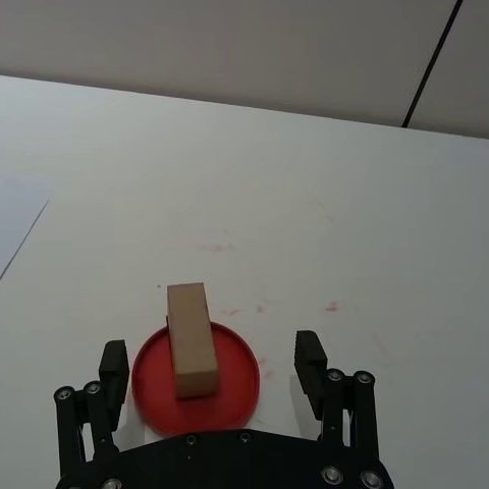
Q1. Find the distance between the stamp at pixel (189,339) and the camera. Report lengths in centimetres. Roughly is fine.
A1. 19 cm

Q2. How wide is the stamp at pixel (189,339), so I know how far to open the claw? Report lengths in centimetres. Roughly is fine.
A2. 2 cm

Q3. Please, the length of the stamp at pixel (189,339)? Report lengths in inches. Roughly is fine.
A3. 2 in

